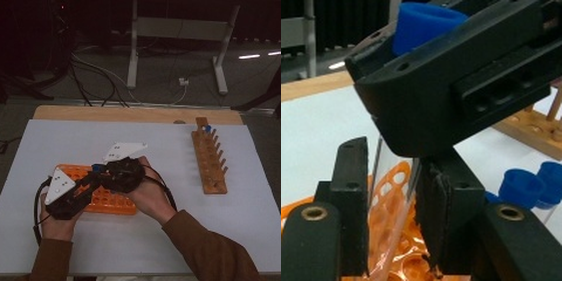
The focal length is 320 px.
In this picture, how far from the camera is pixel (558, 236) in cm? Answer: ~28.9 cm
Is pixel (452, 159) or is pixel (393, 18) the farther one from the camera? Answer: pixel (393, 18)
What's the distance between pixel (393, 18) and pixel (380, 249) in cm? Answer: ~287.1 cm
For this image, is pixel (380, 249) less than 5 cm away from the camera? (yes/no) Answer: no
